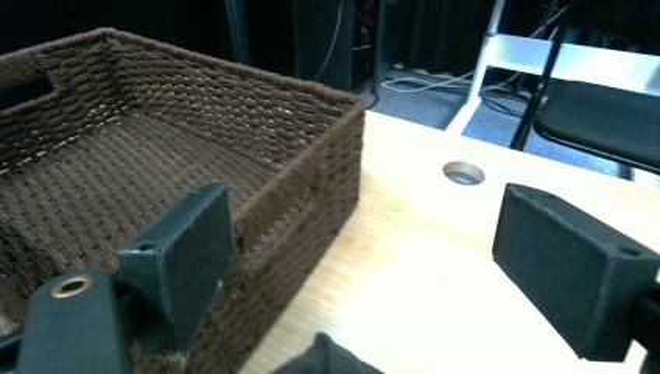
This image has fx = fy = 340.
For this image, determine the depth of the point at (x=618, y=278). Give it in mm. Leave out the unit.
60
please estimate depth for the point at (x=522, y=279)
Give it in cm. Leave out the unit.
8.4
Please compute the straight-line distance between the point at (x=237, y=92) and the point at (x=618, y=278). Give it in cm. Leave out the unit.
36.2
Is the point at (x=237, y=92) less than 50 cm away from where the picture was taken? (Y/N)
Y.
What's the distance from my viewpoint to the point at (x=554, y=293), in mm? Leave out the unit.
74
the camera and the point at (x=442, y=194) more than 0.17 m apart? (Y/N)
Y.
